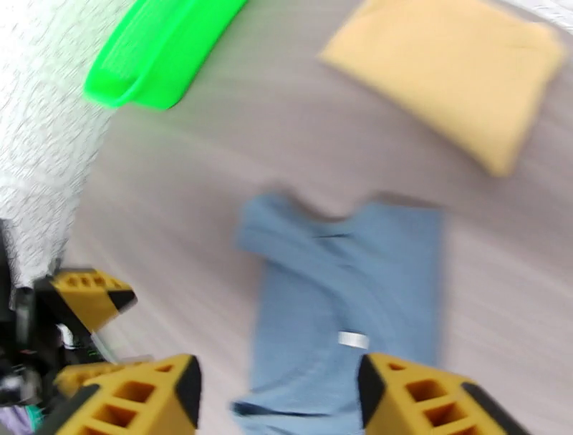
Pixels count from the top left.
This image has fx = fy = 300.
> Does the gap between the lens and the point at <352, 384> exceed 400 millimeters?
No
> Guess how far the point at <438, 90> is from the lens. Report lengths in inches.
8 inches
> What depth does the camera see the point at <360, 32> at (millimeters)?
253 millimeters
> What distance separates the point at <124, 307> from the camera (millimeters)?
199 millimeters
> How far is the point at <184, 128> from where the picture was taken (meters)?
0.39 meters
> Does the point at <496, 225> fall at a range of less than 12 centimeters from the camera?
No
